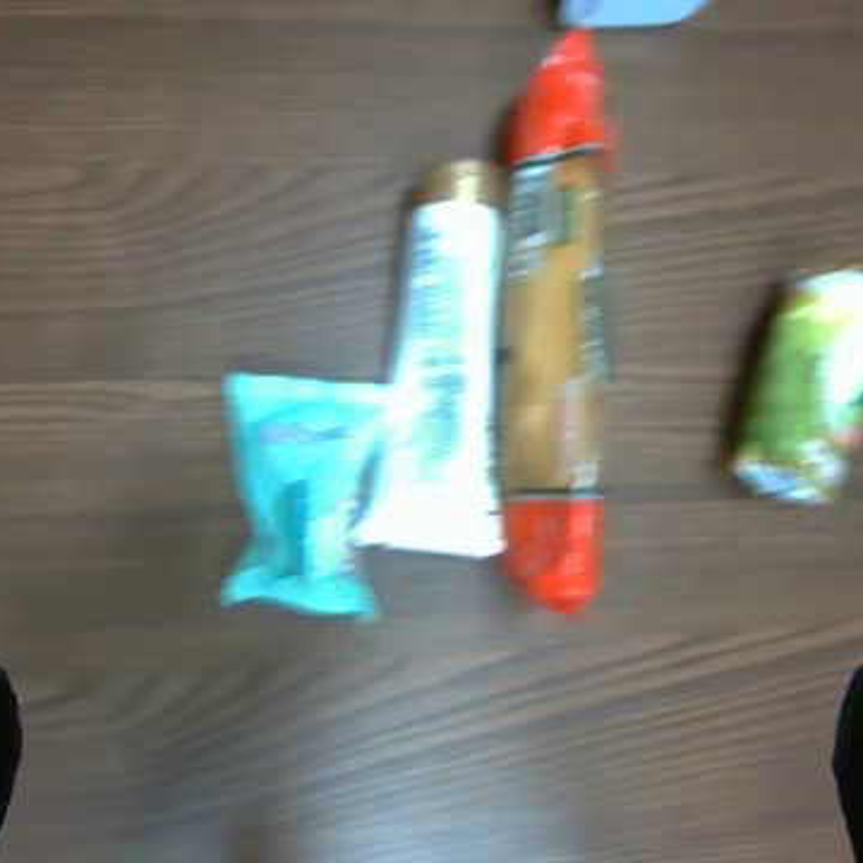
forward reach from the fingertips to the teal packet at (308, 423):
0.31m
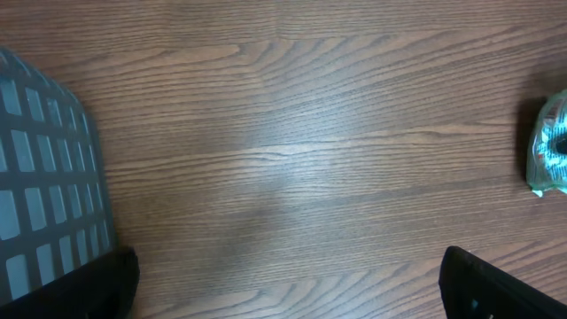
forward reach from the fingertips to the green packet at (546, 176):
0.22m
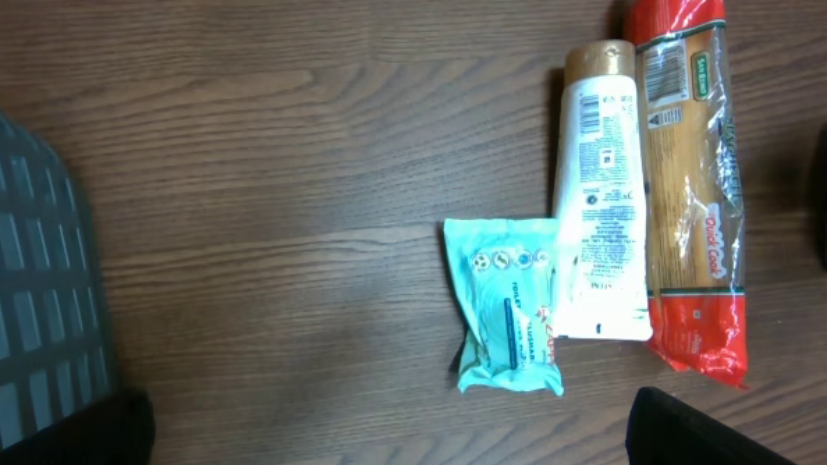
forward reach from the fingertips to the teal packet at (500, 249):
0.22m
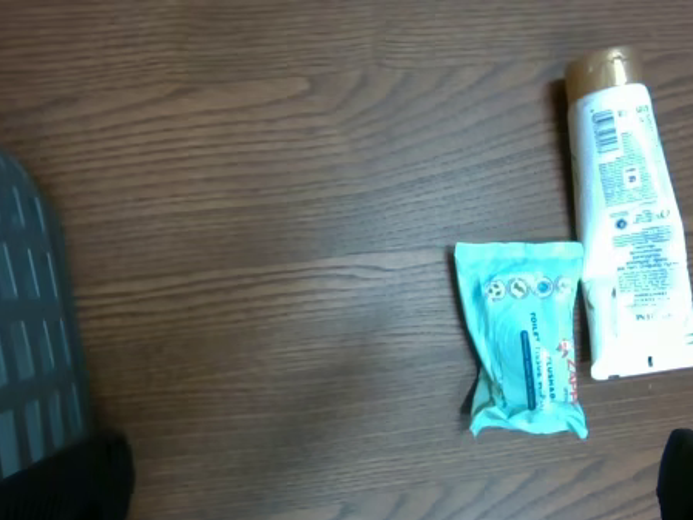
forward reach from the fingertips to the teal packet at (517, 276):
0.22m
